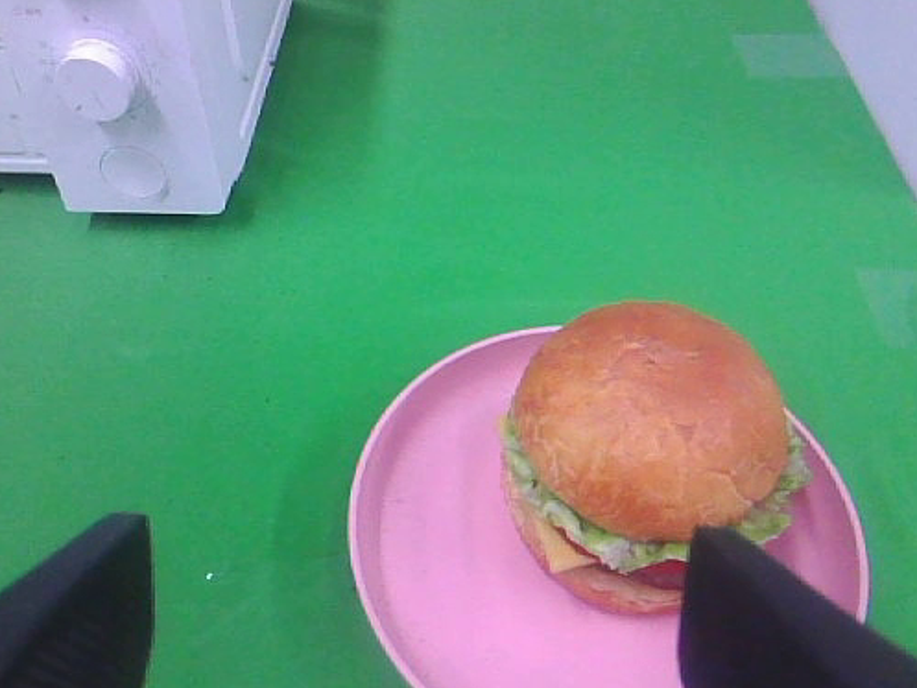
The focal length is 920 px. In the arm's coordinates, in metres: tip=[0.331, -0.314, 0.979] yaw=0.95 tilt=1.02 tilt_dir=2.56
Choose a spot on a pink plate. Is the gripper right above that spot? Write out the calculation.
Pink plate: pixel (445, 581)
Spot straight below the gripper: below the image
Error right in the image ≈ -0.003 m
Error up in the image ≈ 0.097 m
Image right, in the arm's axes = (cos(yaw), sin(yaw)) = (cos(0.95), sin(0.95)) = (0.582, 0.813)
Image up, in the arm's axes = (-sin(yaw), cos(yaw)) = (-0.813, 0.582)
Move = error right × image right + error up × image up = -0.003 × (0.582, 0.813) + 0.097 × (-0.813, 0.582) = (-0.081, 0.054) m
Target = tip + move = (0.331, -0.314) + (-0.081, 0.054) = (0.250, -0.260) m
Length of the move = √((-0.081)² + 0.054²) = 0.097 m
Lined up (within 0.02 m)? 0.097 ≥ 0.02, so no
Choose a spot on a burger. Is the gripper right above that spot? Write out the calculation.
Burger: pixel (648, 423)
Spot straight below the gripper: below the image
Error right in the image ≈ 0.066 m
Error up in the image ≈ 0.114 m
Image right, in the arm's axes = (cos(yaw), sin(yaw)) = (cos(0.95), sin(0.95)) = (0.582, 0.813)
Image up, in the arm's axes = (-sin(yaw), cos(yaw)) = (-0.813, 0.582)
Move = error right × image right + error up × image up = 0.066 × (0.582, 0.813) + 0.114 × (-0.813, 0.582) = (-0.054, 0.120) m
Target = tip + move = (0.331, -0.314) + (-0.054, 0.120) = (0.277, -0.194) m
Length of the move = √((-0.054)² + 0.120²) = 0.132 m
Lined up (within 0.02 m)? 0.132 ≥ 0.02, so no
